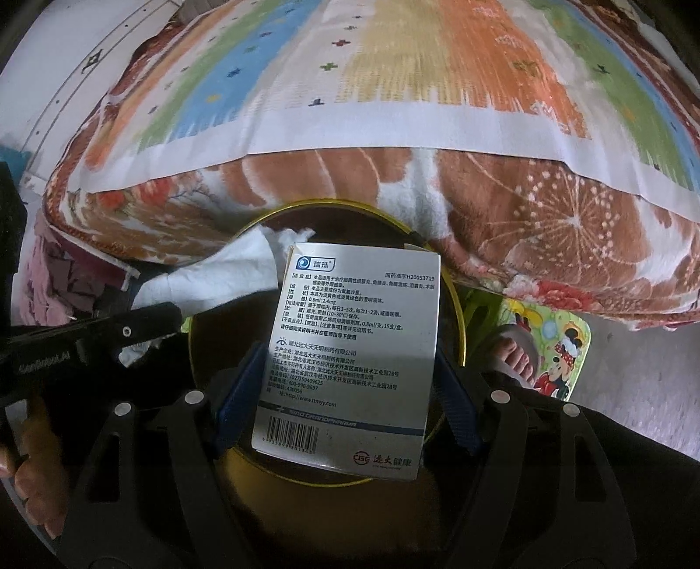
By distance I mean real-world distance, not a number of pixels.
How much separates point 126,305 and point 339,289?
0.922 metres

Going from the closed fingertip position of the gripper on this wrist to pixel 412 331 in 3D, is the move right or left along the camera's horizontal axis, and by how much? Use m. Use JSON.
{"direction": "right", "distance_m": 0.025}

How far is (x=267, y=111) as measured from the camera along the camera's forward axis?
7.83 inches

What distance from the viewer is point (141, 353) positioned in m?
0.133

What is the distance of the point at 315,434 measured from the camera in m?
0.092

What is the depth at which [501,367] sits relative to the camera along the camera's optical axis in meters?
0.341

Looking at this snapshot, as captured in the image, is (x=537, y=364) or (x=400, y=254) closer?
(x=400, y=254)

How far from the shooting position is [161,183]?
0.244 meters

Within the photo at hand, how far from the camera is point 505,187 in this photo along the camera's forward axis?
0.162 m

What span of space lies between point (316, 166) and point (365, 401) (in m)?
0.171

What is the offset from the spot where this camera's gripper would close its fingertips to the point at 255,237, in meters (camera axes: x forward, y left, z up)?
(0.041, 0.062, 0.063)

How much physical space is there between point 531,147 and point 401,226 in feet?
0.393

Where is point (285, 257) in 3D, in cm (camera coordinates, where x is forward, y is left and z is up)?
(16.2, 3.8, 1.2)

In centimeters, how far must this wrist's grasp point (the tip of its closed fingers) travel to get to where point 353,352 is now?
2.6

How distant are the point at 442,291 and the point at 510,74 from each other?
209 mm

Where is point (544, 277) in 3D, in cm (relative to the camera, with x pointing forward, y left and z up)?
(20.9, -19.1, 0.0)

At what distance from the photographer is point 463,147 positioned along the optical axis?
15.7 centimetres

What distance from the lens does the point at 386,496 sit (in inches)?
7.48

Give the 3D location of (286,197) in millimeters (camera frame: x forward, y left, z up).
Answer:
(228, 54, 71)

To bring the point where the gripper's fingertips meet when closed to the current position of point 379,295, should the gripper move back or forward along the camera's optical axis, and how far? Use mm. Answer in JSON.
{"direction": "back", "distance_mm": 19}

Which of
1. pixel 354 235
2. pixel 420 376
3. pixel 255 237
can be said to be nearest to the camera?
pixel 420 376

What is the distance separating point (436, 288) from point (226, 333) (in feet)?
0.773

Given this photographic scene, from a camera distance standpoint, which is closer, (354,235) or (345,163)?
(345,163)

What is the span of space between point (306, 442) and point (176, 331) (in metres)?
0.097

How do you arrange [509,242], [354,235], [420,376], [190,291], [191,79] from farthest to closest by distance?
[191,79] > [354,235] > [509,242] > [190,291] > [420,376]

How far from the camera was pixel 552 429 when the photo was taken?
53 millimetres

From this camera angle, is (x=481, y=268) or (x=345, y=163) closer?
(x=345, y=163)
